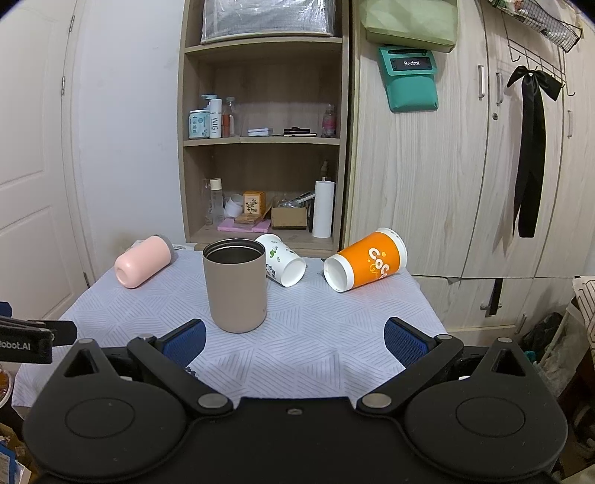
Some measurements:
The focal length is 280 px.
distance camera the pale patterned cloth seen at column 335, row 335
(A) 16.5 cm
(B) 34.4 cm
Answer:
(B) 34.4 cm
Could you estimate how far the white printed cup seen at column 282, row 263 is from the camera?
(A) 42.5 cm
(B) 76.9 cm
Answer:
(A) 42.5 cm
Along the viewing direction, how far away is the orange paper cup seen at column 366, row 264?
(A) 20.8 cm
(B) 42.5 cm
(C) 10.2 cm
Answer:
(B) 42.5 cm
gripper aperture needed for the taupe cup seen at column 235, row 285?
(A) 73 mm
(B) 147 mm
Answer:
(A) 73 mm
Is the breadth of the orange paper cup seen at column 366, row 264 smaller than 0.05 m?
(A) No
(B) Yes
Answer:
(A) No
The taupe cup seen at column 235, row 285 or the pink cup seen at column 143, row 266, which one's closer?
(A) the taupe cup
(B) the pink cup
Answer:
(A) the taupe cup
